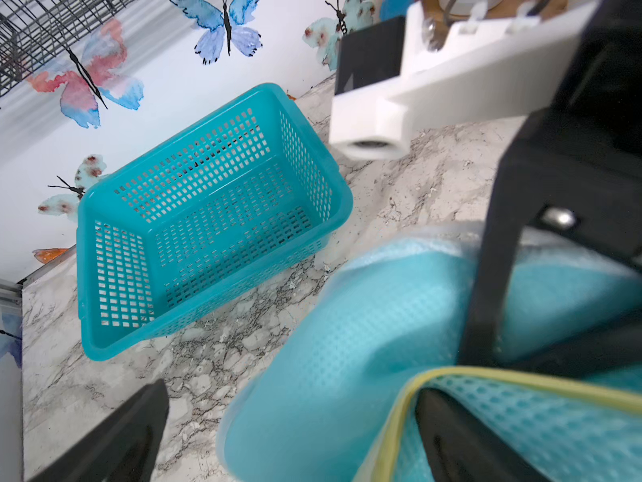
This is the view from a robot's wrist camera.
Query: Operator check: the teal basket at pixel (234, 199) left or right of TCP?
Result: left
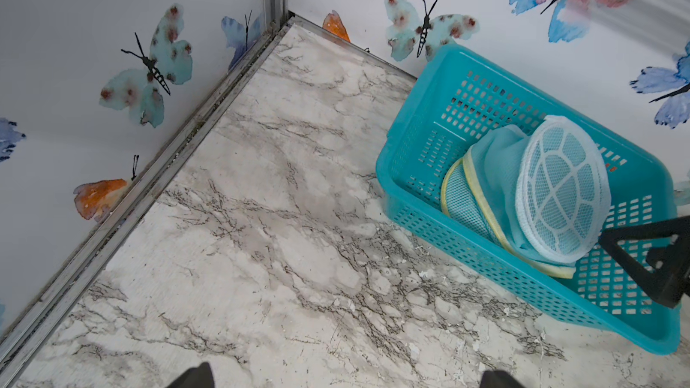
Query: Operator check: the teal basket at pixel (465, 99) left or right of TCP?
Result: right
